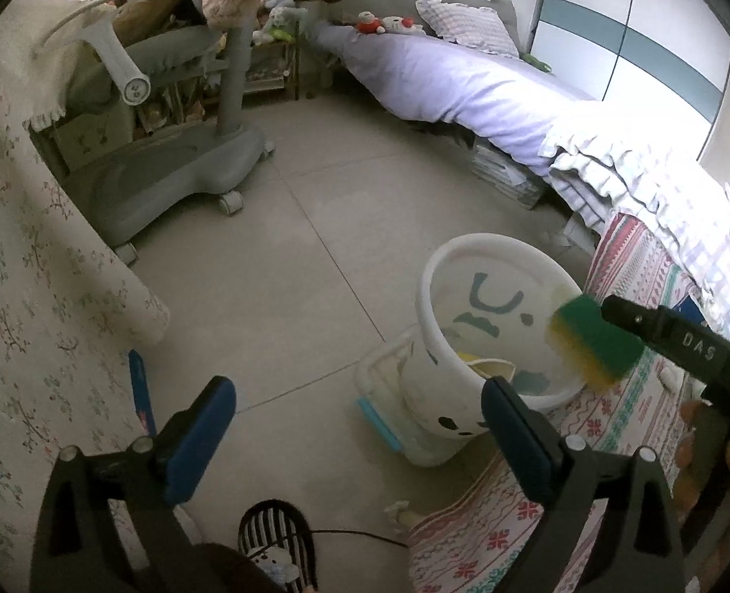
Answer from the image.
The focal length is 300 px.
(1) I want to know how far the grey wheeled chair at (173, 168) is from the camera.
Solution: Approx. 64.4 centimetres
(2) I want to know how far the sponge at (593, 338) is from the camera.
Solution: Approx. 17.6 centimetres
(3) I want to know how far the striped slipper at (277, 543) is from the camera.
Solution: Approx. 29.8 centimetres
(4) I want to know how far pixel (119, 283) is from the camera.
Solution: Approx. 29.6 centimetres
